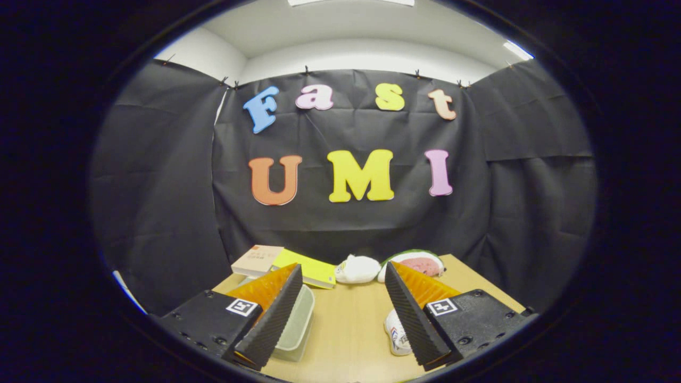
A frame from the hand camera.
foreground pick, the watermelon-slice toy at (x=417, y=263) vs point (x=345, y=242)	the watermelon-slice toy at (x=417, y=263)
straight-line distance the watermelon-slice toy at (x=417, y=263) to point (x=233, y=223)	1024 mm
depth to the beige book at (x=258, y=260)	564 mm
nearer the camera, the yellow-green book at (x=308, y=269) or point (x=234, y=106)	the yellow-green book at (x=308, y=269)
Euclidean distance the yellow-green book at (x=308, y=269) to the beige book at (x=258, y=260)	206 mm
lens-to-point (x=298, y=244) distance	895 mm
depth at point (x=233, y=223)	876 mm
